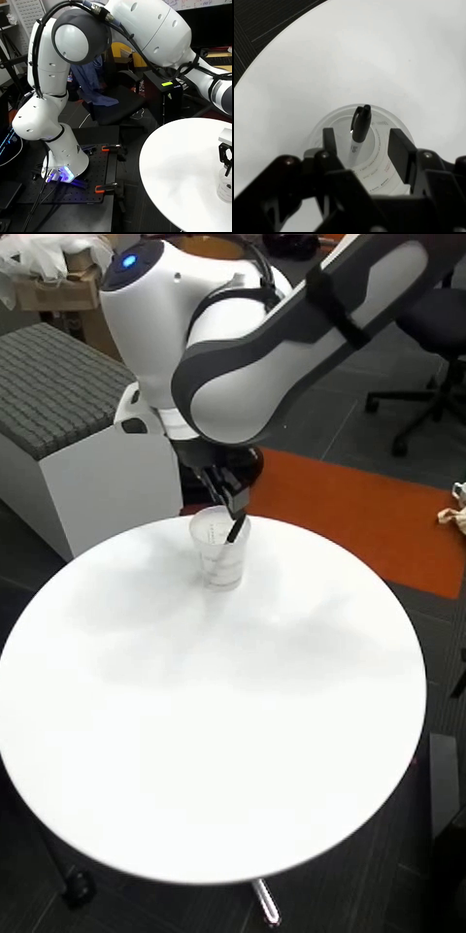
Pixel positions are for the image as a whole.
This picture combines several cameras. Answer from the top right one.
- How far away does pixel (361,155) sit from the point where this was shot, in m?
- Close to 0.288 metres.
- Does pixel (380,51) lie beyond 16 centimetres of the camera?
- Yes
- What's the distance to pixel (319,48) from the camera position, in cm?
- Pixel (319,48) sits about 30.2 centimetres away.
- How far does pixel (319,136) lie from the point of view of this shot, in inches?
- Its depth is about 10.9 inches.
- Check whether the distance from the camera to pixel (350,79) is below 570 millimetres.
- Yes
